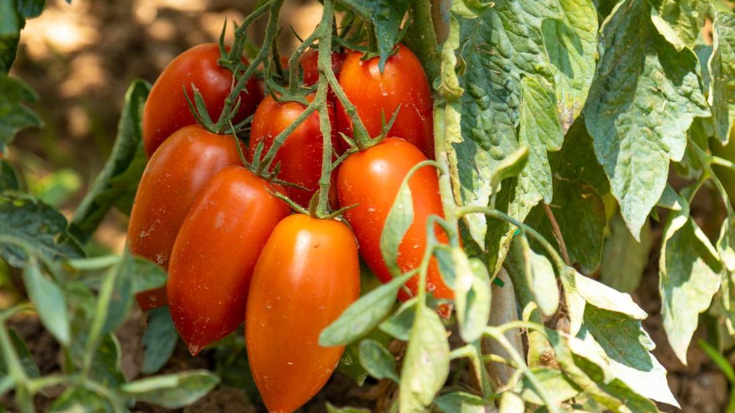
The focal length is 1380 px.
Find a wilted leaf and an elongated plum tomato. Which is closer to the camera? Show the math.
Wilted leaf: pixel (686, 280), depth ≈ 62.7 cm
Elongated plum tomato: pixel (298, 309), depth ≈ 52.0 cm
Compare the depths: 52.0 < 62.7
Closer to the camera: elongated plum tomato
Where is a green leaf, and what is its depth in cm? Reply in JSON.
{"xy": [517, 63], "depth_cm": 55.1}
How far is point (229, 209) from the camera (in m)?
0.546
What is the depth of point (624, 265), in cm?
77.2
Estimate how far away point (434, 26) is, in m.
0.592
